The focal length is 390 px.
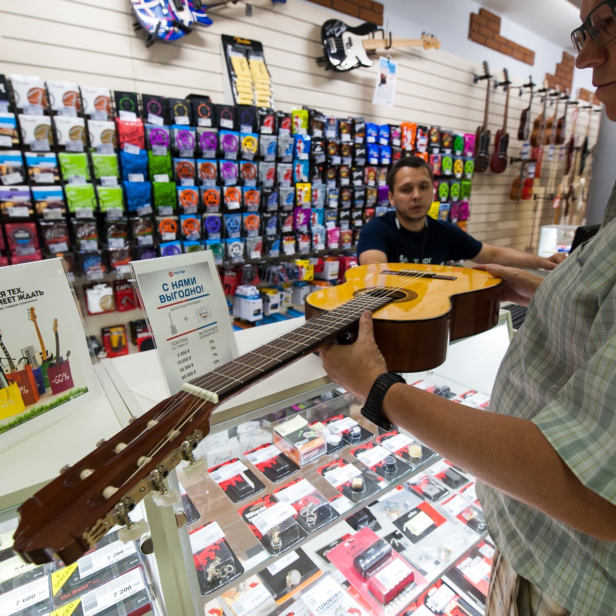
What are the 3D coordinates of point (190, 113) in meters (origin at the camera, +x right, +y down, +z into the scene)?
(-0.79, -1.30, 2.63)

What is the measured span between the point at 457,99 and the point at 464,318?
14.8ft

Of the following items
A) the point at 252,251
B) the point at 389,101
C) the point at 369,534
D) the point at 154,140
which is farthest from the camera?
the point at 389,101

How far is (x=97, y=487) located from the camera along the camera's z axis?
45 centimetres

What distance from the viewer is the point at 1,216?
2.20 meters

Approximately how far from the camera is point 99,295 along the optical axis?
2.58 m

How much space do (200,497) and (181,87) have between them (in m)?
2.75

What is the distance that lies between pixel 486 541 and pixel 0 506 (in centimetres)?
171

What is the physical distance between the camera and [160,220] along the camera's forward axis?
104 inches

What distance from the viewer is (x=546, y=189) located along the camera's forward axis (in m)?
6.41

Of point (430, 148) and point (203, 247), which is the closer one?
point (203, 247)

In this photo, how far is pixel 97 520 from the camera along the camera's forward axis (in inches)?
16.4

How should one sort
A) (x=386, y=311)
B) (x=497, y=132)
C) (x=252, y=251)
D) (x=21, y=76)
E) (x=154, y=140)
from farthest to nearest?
(x=497, y=132)
(x=252, y=251)
(x=154, y=140)
(x=21, y=76)
(x=386, y=311)

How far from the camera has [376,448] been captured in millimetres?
1567

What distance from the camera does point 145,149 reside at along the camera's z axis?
2.53 m

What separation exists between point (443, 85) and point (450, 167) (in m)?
1.01

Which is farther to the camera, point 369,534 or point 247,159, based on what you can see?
point 247,159

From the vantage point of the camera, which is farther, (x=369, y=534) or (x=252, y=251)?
(x=252, y=251)

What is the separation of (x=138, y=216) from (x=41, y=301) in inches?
80.2

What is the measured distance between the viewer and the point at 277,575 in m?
1.35

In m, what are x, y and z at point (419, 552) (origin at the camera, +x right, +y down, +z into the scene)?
(0.42, 0.93, 1.49)

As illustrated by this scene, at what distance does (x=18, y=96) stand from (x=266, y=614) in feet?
8.76

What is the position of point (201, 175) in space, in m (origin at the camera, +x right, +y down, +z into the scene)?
(-0.74, -0.92, 2.74)
